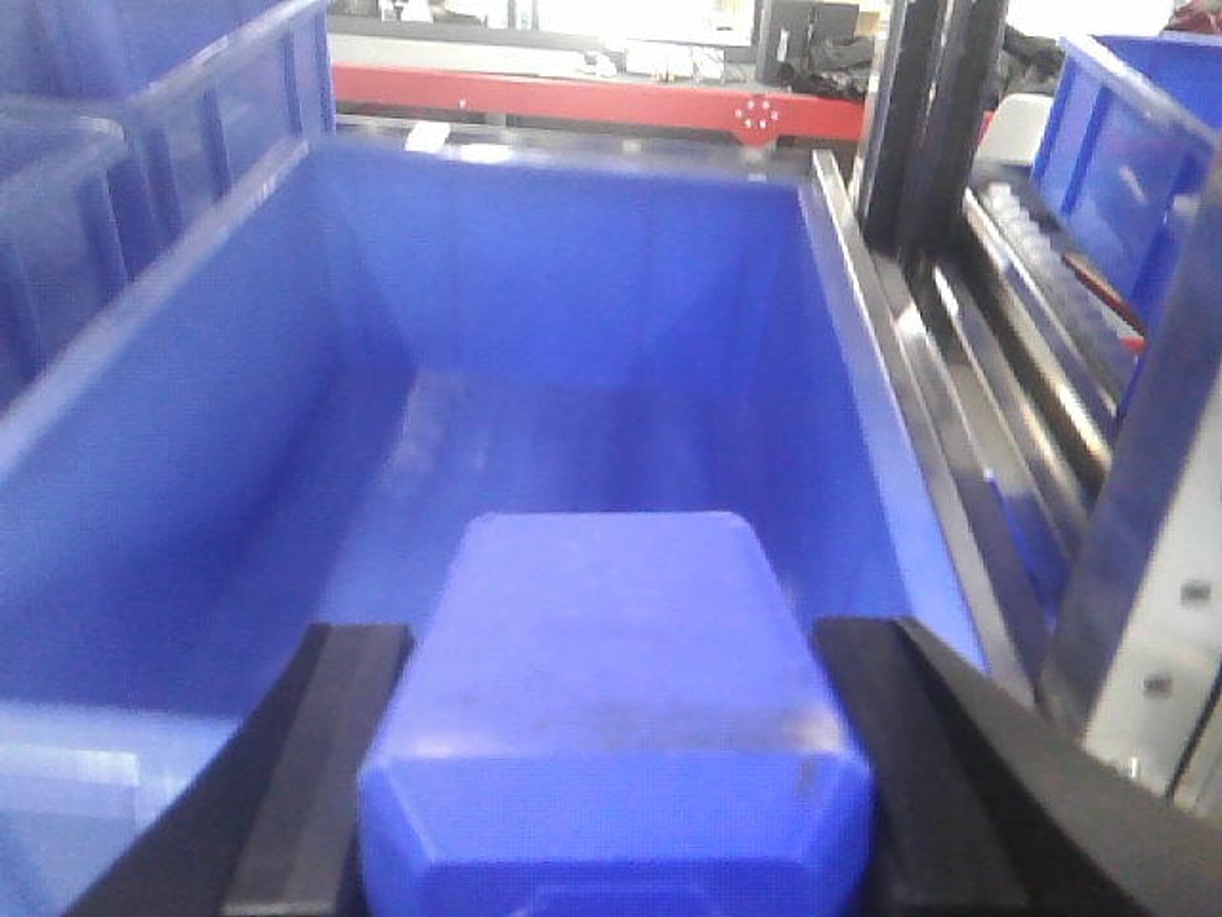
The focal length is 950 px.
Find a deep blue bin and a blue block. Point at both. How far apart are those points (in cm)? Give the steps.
Deep blue bin: pixel (210, 81), depth ≈ 75.4 cm
Blue block: pixel (617, 736), depth ≈ 7.5 cm
Difference across the image ≈ 43.3 cm
Depth difference = 75.4 − 7.5 = 67.9 cm
Straight-line distance = √(difference across the image² + depth difference²) = √(43.3² + 67.9²) = 80.5 cm
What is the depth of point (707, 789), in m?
0.071
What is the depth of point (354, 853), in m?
0.074
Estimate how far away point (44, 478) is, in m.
0.368
